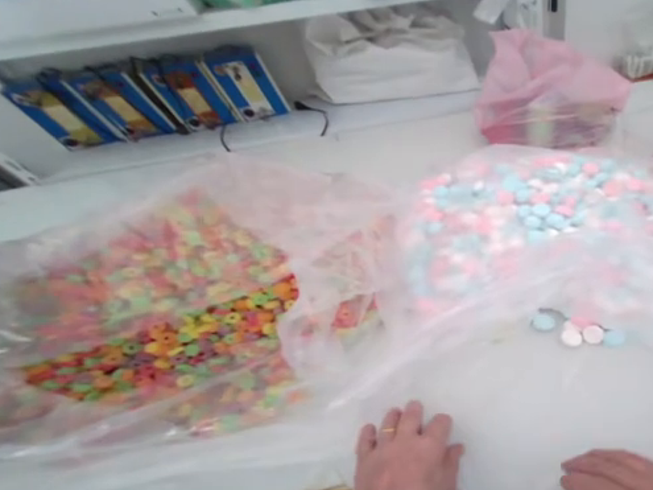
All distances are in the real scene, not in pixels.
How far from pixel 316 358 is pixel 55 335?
10.80 inches

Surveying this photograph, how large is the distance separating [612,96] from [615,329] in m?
0.561

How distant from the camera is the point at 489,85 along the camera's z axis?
2.646ft

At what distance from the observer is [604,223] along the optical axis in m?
0.455

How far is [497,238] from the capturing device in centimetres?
51.0

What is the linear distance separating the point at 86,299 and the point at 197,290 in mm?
104

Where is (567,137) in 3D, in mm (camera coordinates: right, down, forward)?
(441, -282, 733)

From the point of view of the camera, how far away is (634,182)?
490 millimetres

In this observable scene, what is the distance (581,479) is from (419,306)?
317 millimetres

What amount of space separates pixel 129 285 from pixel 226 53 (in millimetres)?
964

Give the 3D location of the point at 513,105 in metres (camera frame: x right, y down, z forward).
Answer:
(0.332, -0.348, 0.750)

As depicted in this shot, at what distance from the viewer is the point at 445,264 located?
1.716ft

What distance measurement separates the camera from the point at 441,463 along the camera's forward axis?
305 millimetres

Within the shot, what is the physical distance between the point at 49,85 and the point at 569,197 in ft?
3.973

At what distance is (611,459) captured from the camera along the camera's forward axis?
245 millimetres

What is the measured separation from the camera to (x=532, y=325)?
1.434 ft

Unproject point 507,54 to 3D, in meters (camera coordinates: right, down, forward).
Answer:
(0.331, -0.485, 0.785)

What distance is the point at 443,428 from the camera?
35.6cm
